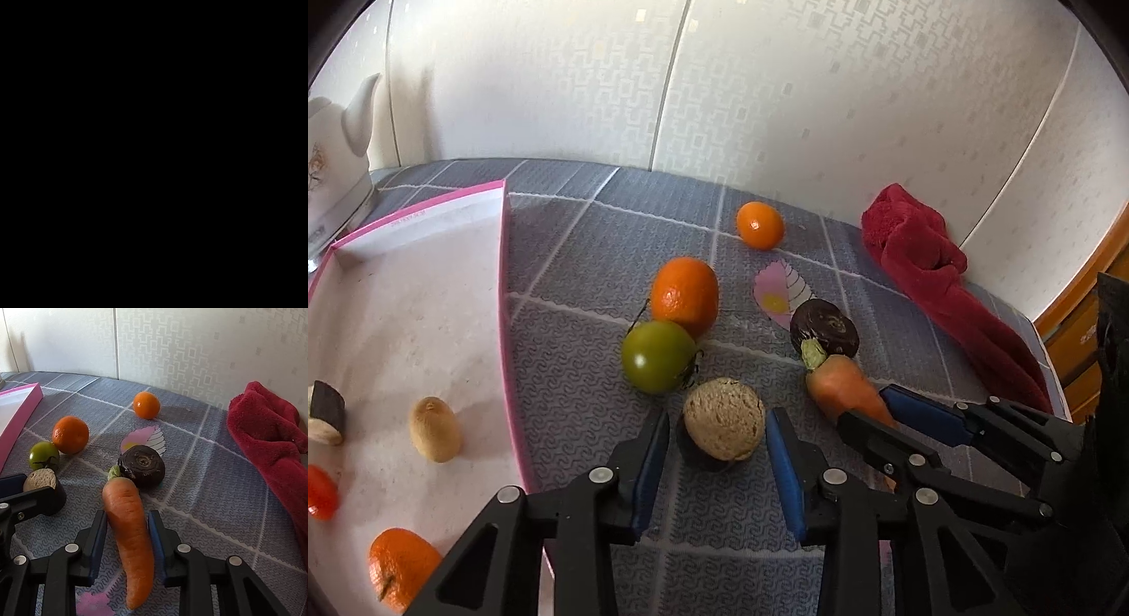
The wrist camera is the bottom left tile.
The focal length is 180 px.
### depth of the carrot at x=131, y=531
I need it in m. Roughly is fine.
0.11 m.

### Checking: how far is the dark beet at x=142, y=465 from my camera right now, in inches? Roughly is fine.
6 in.

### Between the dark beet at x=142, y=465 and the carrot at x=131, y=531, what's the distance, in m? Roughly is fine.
0.06 m.

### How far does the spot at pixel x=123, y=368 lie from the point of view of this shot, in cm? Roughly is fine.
29 cm.

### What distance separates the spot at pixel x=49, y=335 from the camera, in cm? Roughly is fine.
26 cm.

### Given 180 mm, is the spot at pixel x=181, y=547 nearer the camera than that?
Yep.

